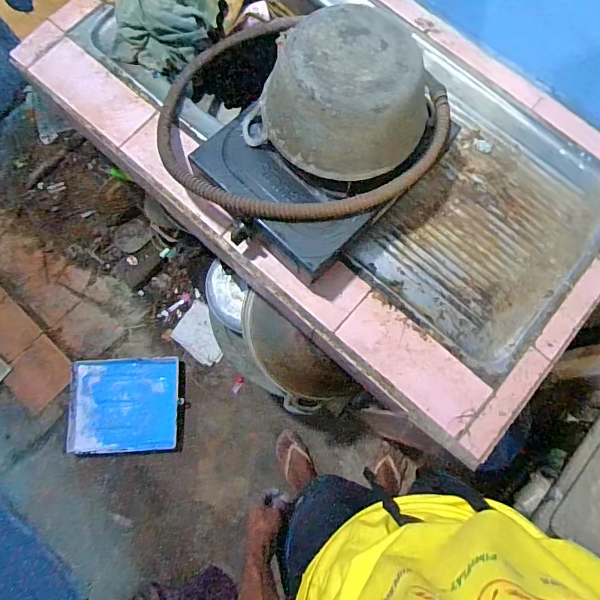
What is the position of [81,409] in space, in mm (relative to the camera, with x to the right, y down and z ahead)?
(-734, 368, 1415)

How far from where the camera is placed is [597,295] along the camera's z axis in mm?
697

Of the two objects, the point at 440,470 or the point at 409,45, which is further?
the point at 440,470

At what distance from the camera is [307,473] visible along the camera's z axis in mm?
1376

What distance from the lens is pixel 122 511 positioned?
4.656 feet

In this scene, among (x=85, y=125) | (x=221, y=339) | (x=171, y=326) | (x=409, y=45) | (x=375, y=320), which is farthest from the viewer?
(x=171, y=326)

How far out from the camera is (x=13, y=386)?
1.596 metres

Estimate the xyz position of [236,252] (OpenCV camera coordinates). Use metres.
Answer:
(-0.107, -0.080, 0.710)

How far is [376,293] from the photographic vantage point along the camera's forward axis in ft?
2.283

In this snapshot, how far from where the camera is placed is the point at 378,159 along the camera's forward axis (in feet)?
1.920

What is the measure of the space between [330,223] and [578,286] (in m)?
0.436

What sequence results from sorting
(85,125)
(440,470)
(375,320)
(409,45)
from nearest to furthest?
(409,45)
(375,320)
(85,125)
(440,470)

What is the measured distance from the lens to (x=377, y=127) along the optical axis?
547 millimetres

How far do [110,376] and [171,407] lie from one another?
24.1 cm

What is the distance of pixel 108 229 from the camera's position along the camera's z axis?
4.816 feet

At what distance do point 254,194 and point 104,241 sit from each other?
1.062 meters

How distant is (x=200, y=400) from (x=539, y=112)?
1266 millimetres

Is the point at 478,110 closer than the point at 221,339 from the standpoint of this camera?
Yes

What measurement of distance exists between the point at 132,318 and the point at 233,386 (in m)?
0.446

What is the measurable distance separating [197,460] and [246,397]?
10.65 inches

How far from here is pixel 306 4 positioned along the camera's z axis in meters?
0.920

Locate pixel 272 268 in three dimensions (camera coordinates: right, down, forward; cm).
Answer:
(-4.6, -5.3, 70.8)

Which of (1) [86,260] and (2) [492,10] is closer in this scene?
(2) [492,10]
